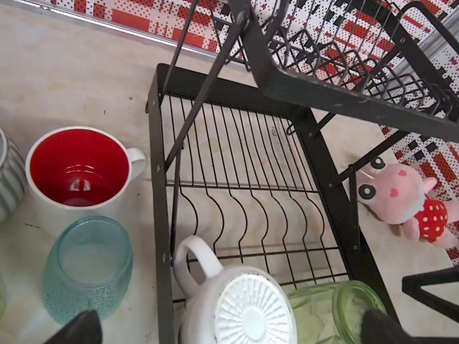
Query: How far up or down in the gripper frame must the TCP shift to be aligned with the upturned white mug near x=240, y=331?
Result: 11.0 centimetres down
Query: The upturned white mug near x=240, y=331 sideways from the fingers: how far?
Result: 0.9 centimetres right
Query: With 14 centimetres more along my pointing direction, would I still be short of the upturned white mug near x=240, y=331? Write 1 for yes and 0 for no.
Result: 0
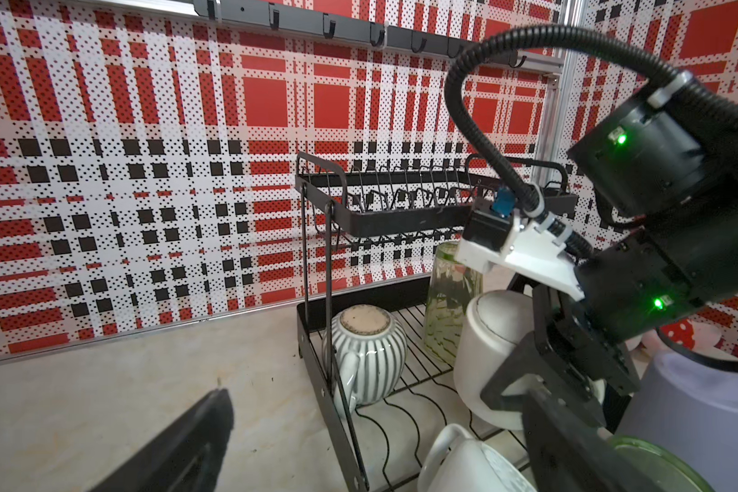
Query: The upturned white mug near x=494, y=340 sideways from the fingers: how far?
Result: 9.7 centimetres right
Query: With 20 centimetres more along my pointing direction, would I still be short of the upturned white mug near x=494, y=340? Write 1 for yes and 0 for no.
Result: 0
